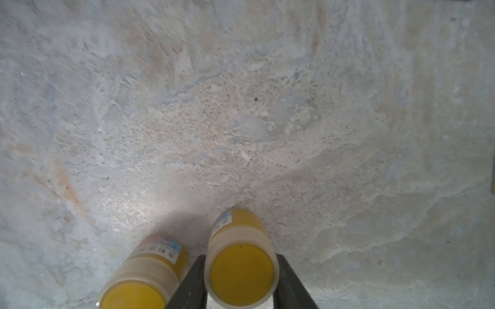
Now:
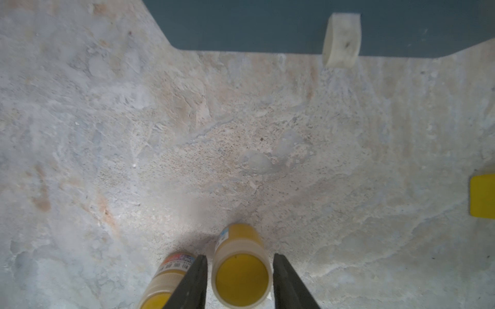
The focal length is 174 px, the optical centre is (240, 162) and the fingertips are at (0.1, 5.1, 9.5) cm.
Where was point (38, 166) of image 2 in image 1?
out of view
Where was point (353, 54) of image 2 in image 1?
out of view
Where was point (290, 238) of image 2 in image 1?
[288, 219]
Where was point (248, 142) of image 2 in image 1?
[239, 103]
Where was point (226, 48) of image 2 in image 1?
out of view
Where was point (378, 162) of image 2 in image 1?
[394, 130]
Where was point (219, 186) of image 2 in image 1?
[204, 157]
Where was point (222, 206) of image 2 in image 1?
[208, 181]
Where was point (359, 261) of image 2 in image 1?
[366, 245]
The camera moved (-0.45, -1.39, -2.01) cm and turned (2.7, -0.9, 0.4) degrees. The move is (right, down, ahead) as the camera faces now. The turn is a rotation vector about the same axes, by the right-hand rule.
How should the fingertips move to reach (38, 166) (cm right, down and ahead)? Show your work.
Match in image 1: out of view, so can't triangulate
Depth by eye ≈ 11.5 cm
Right of the camera = (x - centre x) * depth / focal length = (38 - 240) * 11.5 / 174 = -13.4 cm
Down from the camera = (y - centre y) * depth / focal length = (166 - 162) * 11.5 / 174 = 0.3 cm
From the fingertips = (right, down, depth) - fingertips = (-13.4, 0.3, 11.5) - (0.1, 5.1, 9.5) = (-13.5, -4.8, 2.0) cm
Between the fingers? no
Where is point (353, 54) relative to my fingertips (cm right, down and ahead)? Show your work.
Match in image 1: out of view, so can't triangulate
Depth by eye ≈ 8.2 cm
Right of the camera ≈ 5.4 cm
Down from the camera ≈ -4.8 cm
From the fingertips = (right, down, depth) - fingertips = (5.4, -4.8, 8.2) - (0.1, 5.1, 9.5) = (5.3, -9.9, -1.3) cm
Between the fingers? no
